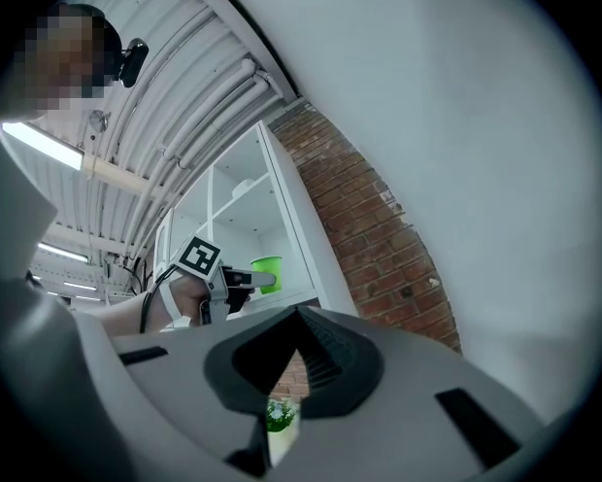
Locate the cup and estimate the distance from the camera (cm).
(268, 273), 29.9cm
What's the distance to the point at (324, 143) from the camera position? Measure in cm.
72.5cm
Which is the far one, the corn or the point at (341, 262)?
I can't find the corn in this picture.
